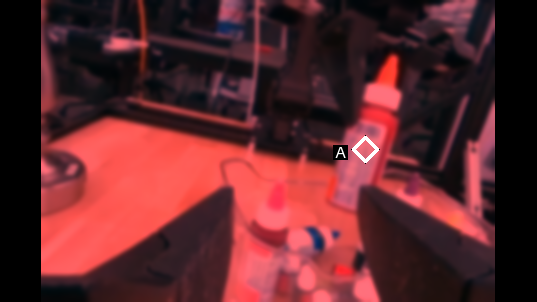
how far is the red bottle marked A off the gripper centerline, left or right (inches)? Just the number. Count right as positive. +2.3
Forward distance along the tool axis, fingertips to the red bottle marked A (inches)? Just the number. 5.7
